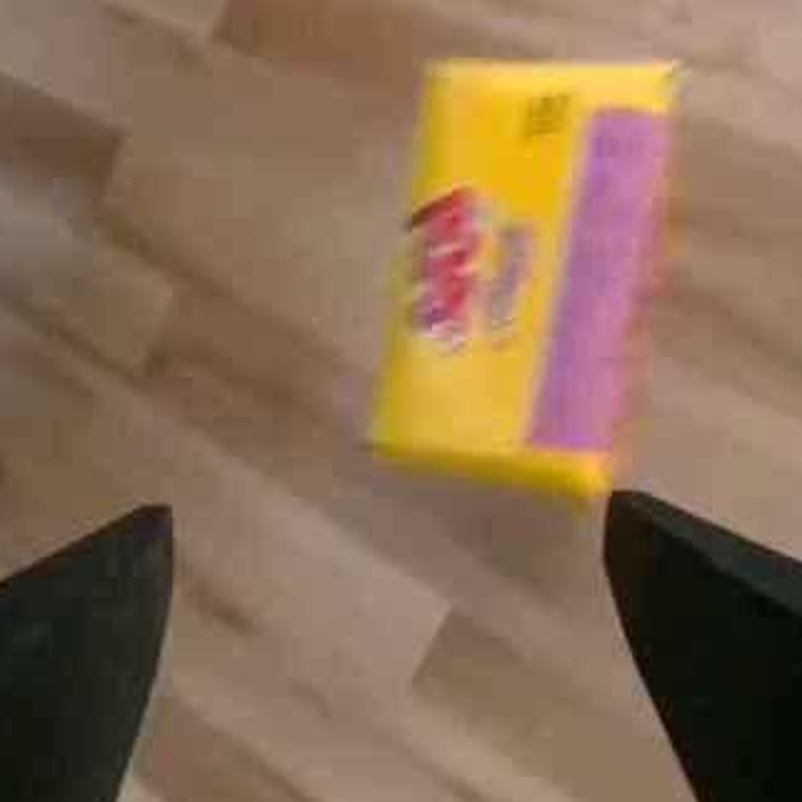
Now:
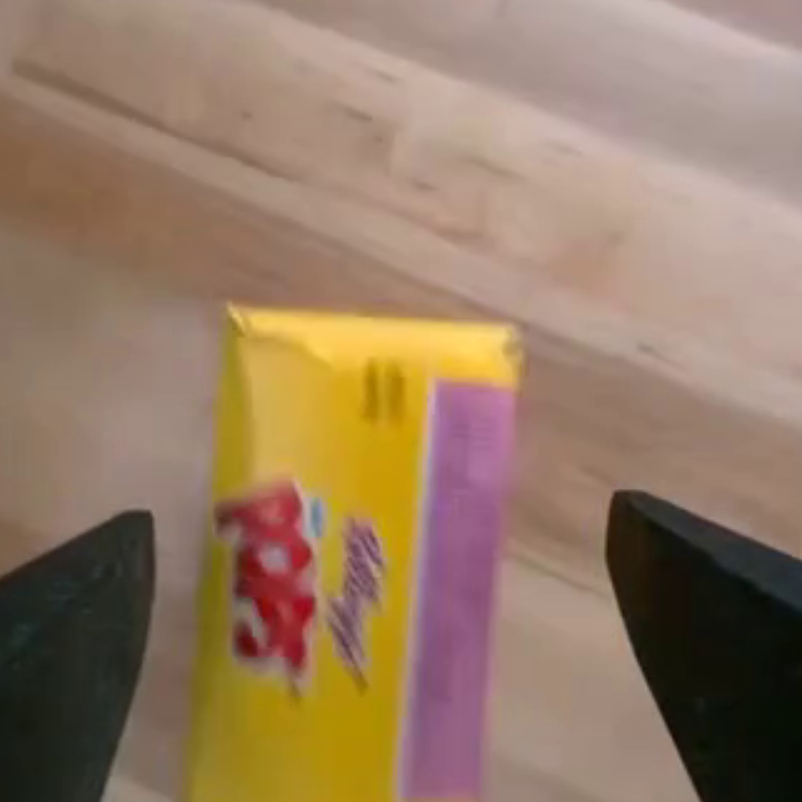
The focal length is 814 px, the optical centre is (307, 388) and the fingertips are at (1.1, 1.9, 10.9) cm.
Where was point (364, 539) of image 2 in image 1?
[516, 233]
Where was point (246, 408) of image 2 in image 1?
[436, 138]
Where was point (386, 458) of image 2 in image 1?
[539, 168]
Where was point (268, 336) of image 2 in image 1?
[461, 79]
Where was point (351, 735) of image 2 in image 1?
[492, 383]
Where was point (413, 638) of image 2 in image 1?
[550, 309]
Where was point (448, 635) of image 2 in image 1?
[581, 309]
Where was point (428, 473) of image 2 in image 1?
[574, 179]
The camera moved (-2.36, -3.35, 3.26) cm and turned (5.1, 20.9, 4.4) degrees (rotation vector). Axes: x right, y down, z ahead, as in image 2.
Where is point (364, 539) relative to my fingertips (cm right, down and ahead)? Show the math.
In image 1: (516, 233)
Lens distortion: small
Without the rotation = (516, 233) rotated by (-5.1, -20.9, -4.4) degrees = (204, 307)
Parallax in y = 307 - 539 = -232 px
Pixels from centre = 307 - 388 = -81 px
Depth = (focal length * move down - pixels from centre * move ahead) / parallax = (814 * (-3.35) - (-81) * 3.26) / (-232) = (-2726.9 - (-264.06)) / (-232) = -2462.84 / (-232) = 10.6 cm
Right of the camera = (x - centre x) * depth / focal length = (364 - 307) * 10.6 / 814 = 0.7 cm
Down from the camera = (y - centre y) * depth / focal length = (539 - 388) * 10.6 / 814 = 2.0 cm
Offset = (right, down, depth) - fingertips = (0.7, 2.0, 10.6) - (1.1, 1.9, 10.9) = (-0.4, 0.1, -0.3) cm
Is that point where the fingertips would close? yes
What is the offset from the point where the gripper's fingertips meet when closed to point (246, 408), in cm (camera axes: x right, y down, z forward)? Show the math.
In image 1: (436, 138)
Lens distortion: small
Without the rotation = (436, 138) rotated by (-5.1, -20.9, -4.4) degrees = (119, 216)
Parallax in y = 216 - 408 = -192 px
Pixels from centre = 216 - 388 = -172 px
Depth = (focal length * move down - pixels from centre * move ahead) / parallax = (814 * (-3.35) - (-172) * 3.26) / (-192) = (-2726.9 - (-560.72)) / (-192) = -2166.18 / (-192) = 11.3 cm
Right of the camera = (x - centre x) * depth / focal length = (246 - 307) * 11.3 / 814 = -0.8 cm
Down from the camera = (y - centre y) * depth / focal length = (408 - 388) * 11.3 / 814 = 0.3 cm
Offset = (right, down, depth) - fingertips = (-0.8, 0.3, 11.3) - (1.1, 1.9, 10.9) = (-1.9, -1.6, 0.4) cm
Is that point where the fingertips would close? maybe
